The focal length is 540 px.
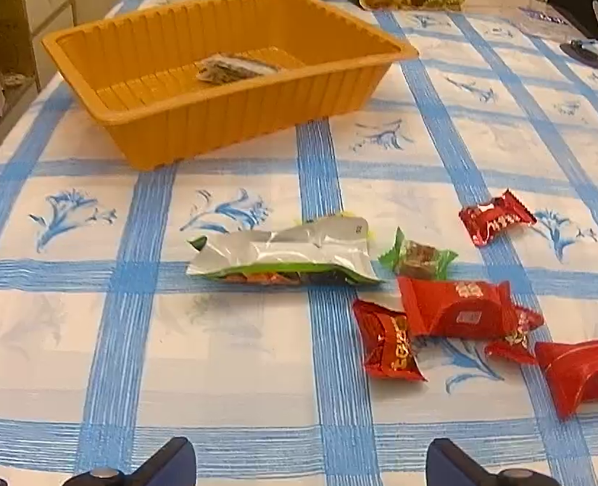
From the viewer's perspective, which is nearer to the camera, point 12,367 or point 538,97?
point 12,367

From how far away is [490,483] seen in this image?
92mm

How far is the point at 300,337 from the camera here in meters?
0.289

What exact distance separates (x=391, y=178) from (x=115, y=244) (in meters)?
0.206

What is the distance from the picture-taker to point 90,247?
330mm

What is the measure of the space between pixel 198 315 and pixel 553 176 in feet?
1.073

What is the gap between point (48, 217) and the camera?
13.79 inches

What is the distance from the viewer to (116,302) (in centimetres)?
29.9

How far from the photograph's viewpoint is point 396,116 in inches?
18.88

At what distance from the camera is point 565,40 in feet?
2.441

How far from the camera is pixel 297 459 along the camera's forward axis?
236mm

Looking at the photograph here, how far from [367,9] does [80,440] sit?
26.47 inches

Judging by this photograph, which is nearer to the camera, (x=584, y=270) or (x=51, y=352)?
(x=51, y=352)

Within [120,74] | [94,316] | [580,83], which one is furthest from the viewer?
[580,83]

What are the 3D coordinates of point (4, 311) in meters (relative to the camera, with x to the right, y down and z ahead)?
(-0.176, 0.036, 0.288)

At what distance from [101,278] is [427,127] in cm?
30.8

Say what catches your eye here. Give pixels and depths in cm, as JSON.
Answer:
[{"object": "green candy", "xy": [415, 257], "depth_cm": 32.3}, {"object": "lone red packet", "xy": [496, 215], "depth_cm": 36.1}, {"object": "orange basket", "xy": [246, 99], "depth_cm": 38.9}, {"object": "large red packet", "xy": [596, 374], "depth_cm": 25.1}, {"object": "silver foil pack", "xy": [285, 252], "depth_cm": 30.6}]

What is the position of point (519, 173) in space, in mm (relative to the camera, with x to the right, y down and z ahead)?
(185, -63, 430)
